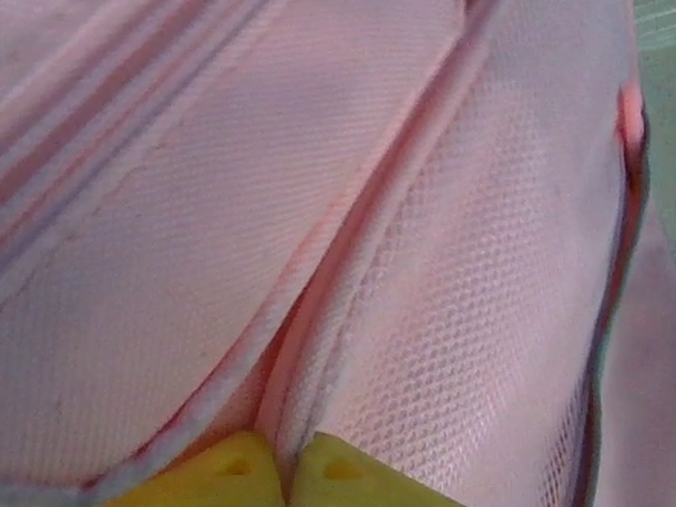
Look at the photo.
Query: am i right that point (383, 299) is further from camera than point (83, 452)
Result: Yes
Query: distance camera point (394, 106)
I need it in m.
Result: 0.123 m
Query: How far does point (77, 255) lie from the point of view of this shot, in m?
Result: 0.079 m
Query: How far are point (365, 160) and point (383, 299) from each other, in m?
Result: 0.027 m
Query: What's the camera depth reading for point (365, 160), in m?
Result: 0.116 m
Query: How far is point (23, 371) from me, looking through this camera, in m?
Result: 0.073 m
